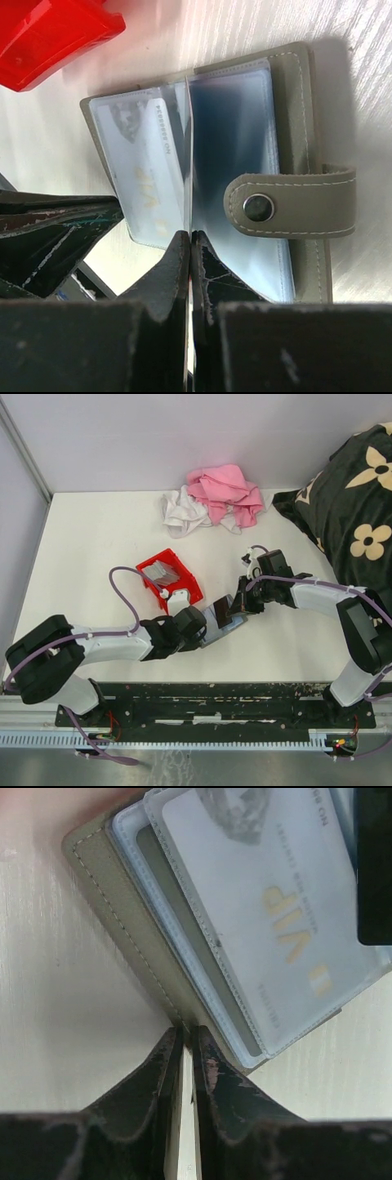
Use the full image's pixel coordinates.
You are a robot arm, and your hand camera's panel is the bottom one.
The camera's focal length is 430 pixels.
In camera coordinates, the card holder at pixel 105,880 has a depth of 12.1 centimeters.
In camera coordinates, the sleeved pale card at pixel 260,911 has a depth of 12.9 centimeters.
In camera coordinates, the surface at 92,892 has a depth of 12.3 centimeters.
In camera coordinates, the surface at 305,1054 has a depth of 16.5 centimeters.
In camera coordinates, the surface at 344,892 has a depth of 14.1 centimeters.
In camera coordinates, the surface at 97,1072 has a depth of 14.0 centimeters.
